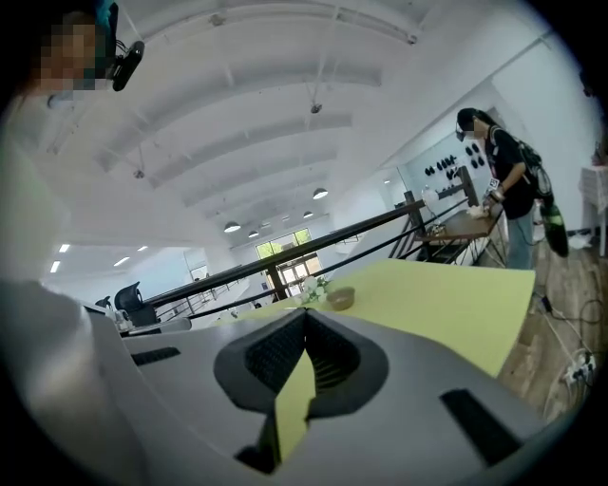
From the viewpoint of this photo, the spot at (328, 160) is 4.50m away.
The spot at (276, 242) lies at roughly 6.57m from the camera.
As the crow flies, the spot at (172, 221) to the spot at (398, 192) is 6.93m.
